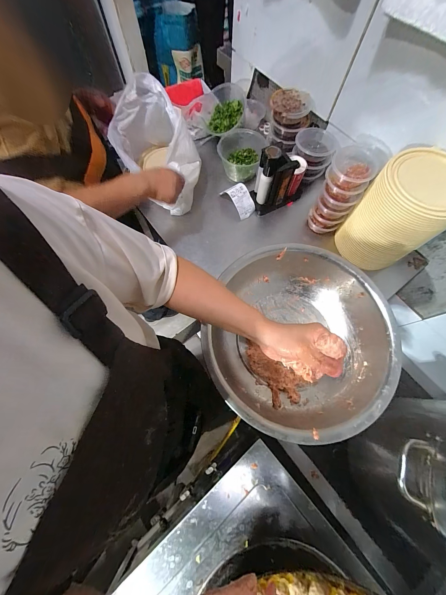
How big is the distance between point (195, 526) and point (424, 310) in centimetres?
84.1

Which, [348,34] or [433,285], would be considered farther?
[433,285]

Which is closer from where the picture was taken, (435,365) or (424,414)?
(424,414)

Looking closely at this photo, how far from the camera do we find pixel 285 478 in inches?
21.73

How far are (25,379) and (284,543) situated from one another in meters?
0.638

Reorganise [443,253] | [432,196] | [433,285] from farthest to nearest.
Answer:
1. [433,285]
2. [443,253]
3. [432,196]

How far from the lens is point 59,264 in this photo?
19.5 cm

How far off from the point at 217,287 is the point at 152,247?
0.112m

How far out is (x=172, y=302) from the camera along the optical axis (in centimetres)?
36.1

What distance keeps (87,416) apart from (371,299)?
53.1cm

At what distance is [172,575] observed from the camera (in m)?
0.498

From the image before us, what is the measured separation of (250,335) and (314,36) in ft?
2.286

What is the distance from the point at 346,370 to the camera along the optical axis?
519 millimetres

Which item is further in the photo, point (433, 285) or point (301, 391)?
point (433, 285)

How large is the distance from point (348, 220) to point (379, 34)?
0.334 metres

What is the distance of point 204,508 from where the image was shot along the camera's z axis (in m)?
0.534

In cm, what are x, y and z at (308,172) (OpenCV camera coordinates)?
(23.9, -34.8, 65.2)

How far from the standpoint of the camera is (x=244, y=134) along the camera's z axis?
0.685 metres

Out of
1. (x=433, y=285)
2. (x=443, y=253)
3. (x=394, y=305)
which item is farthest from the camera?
(x=394, y=305)

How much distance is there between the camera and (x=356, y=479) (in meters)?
0.730

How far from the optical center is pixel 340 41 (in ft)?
1.637

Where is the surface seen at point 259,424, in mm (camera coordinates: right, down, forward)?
(62, 216, 411)

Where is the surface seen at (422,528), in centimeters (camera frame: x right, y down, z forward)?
(50.3, 58.0, 61.1)
